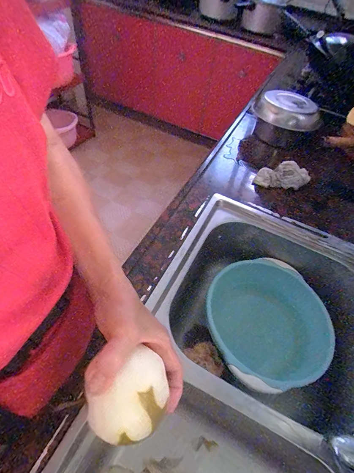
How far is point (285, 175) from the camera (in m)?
0.657
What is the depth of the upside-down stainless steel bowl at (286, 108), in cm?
77.8
